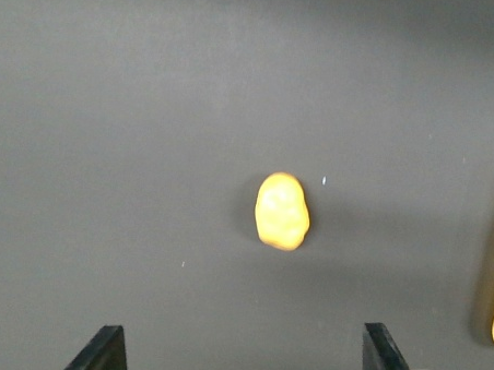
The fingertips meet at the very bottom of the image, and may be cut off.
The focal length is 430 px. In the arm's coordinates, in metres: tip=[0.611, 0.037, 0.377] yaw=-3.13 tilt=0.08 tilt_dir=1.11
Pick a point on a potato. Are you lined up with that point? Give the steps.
Potato: pixel (282, 210)
Spot straight below the gripper: (274, 198)
Offset right in the image: about 0.009 m
Offset up in the image: about -0.014 m
Image right, in the arm's axes = (cos(yaw), sin(yaw)) = (cos(-3.13), sin(-3.13)) = (-1.000, -0.012)
Image up, in the arm's axes = (-sin(yaw), cos(yaw)) = (0.012, -1.000)
Move = offset right * image right + offset up * image up = 0.009 * (-1.000, -0.012) + (-0.014) * (0.012, -1.000) = (-0.009, 0.014) m
Target = tip + move = (0.611, 0.037) + (-0.009, 0.014) = (0.602, 0.051) m
Distance to move = sqrt((-0.009)^2 + 0.014^2) = 0.017 m
Lined up (within 0.02 m)? 0.017 < 0.02, so yes
